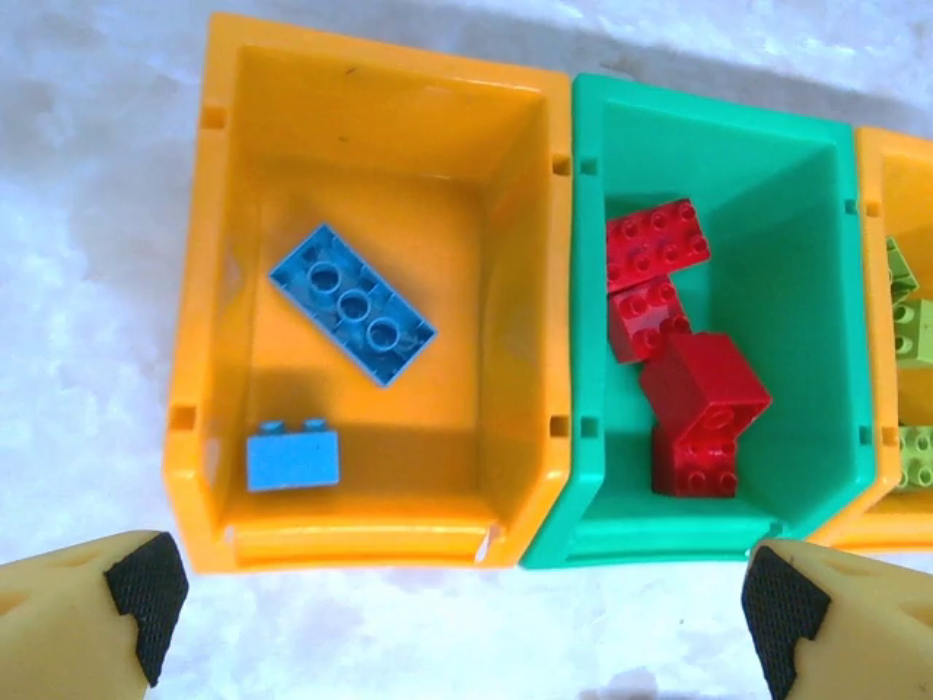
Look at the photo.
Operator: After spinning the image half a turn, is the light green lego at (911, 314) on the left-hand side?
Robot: yes
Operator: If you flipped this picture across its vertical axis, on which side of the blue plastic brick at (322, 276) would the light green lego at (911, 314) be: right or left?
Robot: left
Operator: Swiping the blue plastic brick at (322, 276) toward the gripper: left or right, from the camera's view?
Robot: right
